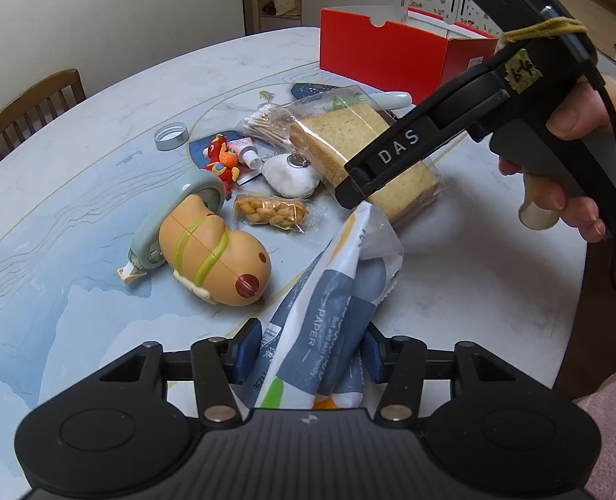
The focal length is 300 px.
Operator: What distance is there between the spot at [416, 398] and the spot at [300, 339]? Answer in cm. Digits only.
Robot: 4.7
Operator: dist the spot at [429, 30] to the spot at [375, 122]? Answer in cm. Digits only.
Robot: 48.4
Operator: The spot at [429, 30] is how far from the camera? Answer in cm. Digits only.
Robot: 47.5
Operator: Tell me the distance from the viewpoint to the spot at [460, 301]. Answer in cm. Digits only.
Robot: 18.8
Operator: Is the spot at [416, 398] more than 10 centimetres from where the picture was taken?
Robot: No
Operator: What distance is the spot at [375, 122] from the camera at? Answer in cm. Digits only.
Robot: 22.8
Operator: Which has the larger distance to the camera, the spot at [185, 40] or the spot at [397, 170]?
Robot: spot at [185, 40]
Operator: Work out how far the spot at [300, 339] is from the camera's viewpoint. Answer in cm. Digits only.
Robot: 10.1
